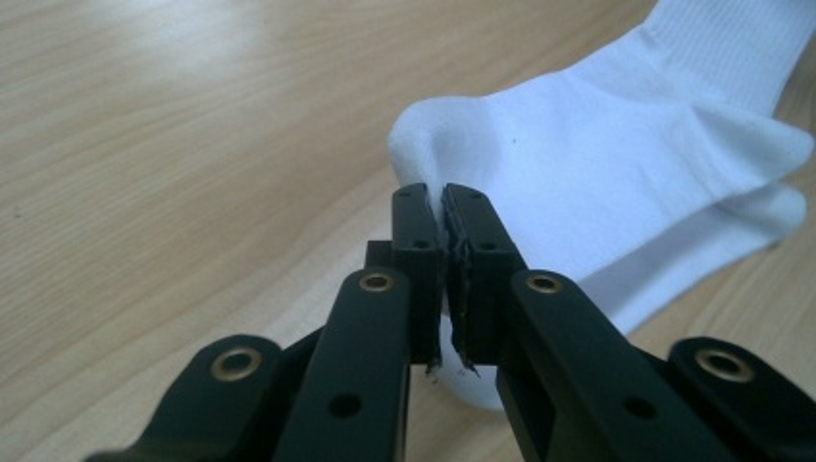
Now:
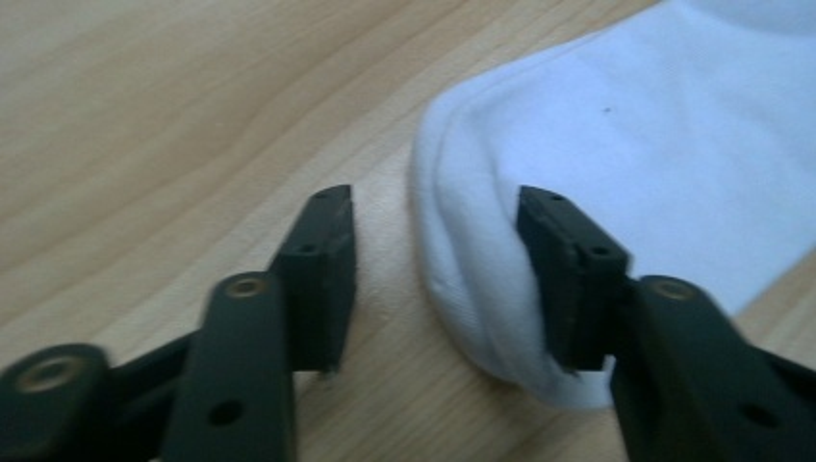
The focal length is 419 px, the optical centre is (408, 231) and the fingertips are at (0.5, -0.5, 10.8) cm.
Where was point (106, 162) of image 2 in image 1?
[201, 264]
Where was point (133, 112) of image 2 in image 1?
[219, 229]
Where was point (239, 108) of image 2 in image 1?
[291, 226]
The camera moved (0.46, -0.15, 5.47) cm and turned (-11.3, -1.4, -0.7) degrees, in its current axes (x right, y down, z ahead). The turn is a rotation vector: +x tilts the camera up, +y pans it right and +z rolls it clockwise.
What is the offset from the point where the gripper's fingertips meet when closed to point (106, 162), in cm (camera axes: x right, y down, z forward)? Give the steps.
Same point in image 1: (201, 264)
Lens distortion: small
Corrected for the turn = (201, 264) rotated by (11.3, 1.4, 0.7) degrees = (213, 179)
Parallax in x = 213 − 106 = 107 px
Pixels from centre = 213 − 408 = -195 px
Depth = (focal length × move right − pixels from centre × move ahead) / parallax = (419 × 0.46 − (-195) × 5.47) / 107 = (192.74 − (-1066.65)) / 107 = 1259.39 / 107 = 11.8 cm
Right of the camera = (x − centre x) × depth / focal length = (106 − 408) × 11.8 / 419 = -8.5 cm
Down from the camera = (y − centre y) × depth / focal length = (162 − 231) × 11.8 / 419 = -1.9 cm
Offset = (right, down, depth) − fingertips = (-8.5, -1.9, 11.8) − (0.5, -0.5, 10.8) = (-9.0, -1.4, 1.0) cm
Would the fingertips close on that exact spot? no
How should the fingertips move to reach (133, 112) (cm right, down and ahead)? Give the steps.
Same point in image 1: (219, 229)
Lens distortion: small
Corrected for the turn = (219, 229) rotated by (11.3, 1.4, 0.7) degrees = (228, 143)
Parallax in x = 228 − 133 = 95 px
Pixels from centre = 228 − 408 = -180 px
Depth = (focal length × move right − pixels from centre × move ahead) / parallax = (419 × 0.46 − (-180) × 5.47) / 95 = (192.74 − (-984.6)) / 95 = 1177.34 / 95 = 12.4 cm
Right of the camera = (x − centre x) × depth / focal length = (133 − 408) × 12.4 / 419 = -8.1 cm
Down from the camera = (y − centre y) × depth / focal length = (112 − 231) × 12.4 / 419 = -3.5 cm
Offset = (right, down, depth) − fingertips = (-8.1, -3.5, 12.4) − (0.5, -0.5, 10.8) = (-8.6, -3.0, 1.6) cm
Would the fingertips close on that exact spot? no
